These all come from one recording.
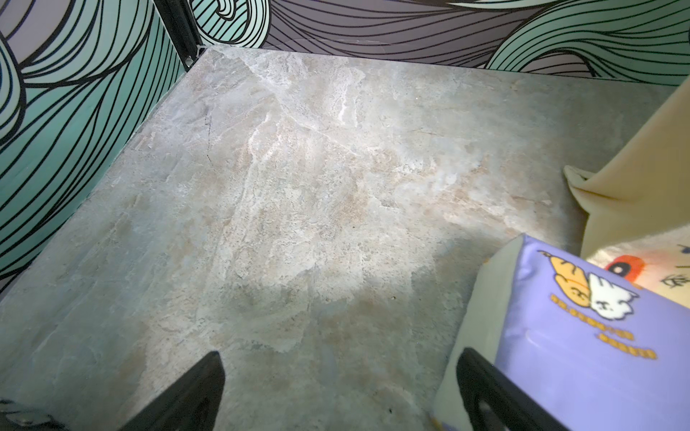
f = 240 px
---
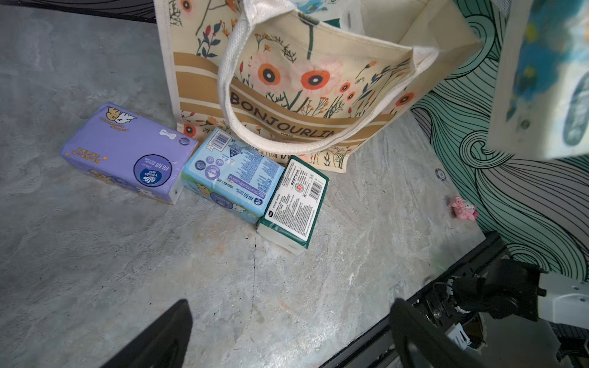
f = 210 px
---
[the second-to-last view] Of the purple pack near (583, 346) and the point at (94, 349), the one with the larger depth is the point at (94, 349).
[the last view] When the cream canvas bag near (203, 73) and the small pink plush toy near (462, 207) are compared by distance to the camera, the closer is the cream canvas bag.
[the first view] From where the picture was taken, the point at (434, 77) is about 31.7 cm away.
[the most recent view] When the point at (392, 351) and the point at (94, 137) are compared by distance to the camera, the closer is the point at (94, 137).
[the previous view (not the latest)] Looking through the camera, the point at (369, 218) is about 19.6 cm away.
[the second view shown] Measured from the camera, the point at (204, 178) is 31.3 cm away.
